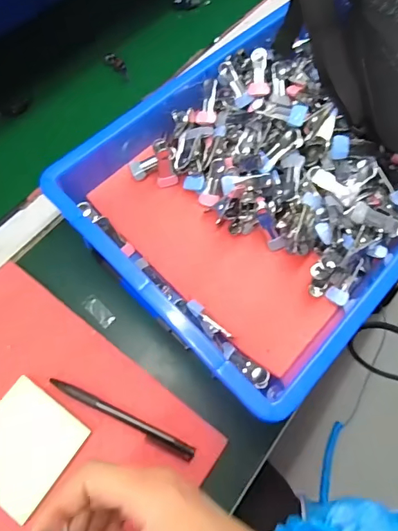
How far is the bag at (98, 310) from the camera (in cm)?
43.0
